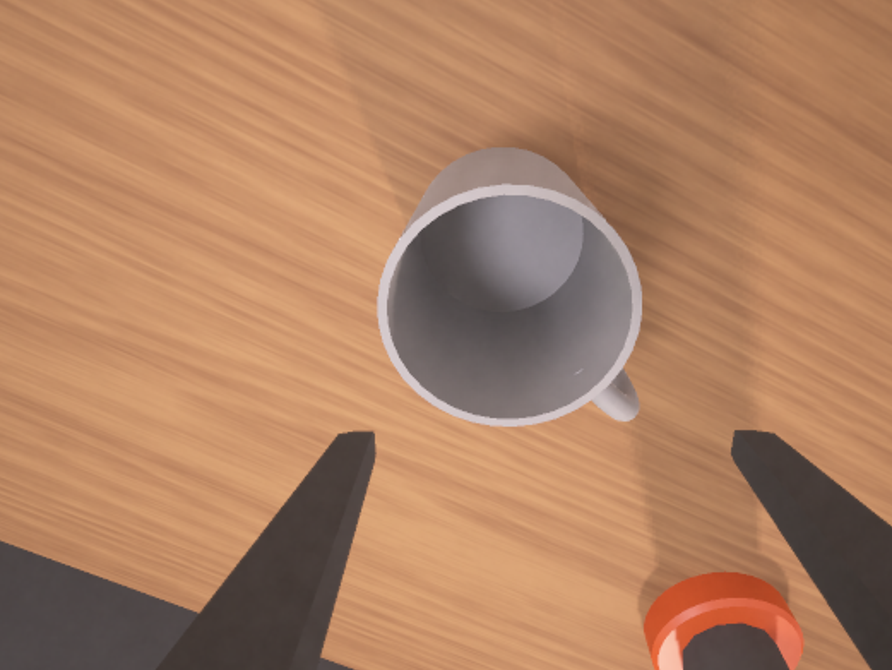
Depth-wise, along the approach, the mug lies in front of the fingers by fifteen centimetres.
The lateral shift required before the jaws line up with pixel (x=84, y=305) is twenty-two centimetres left.
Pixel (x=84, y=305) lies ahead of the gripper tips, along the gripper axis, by sixteen centimetres.
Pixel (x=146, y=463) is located thirty centimetres from the end effector's fingertips.
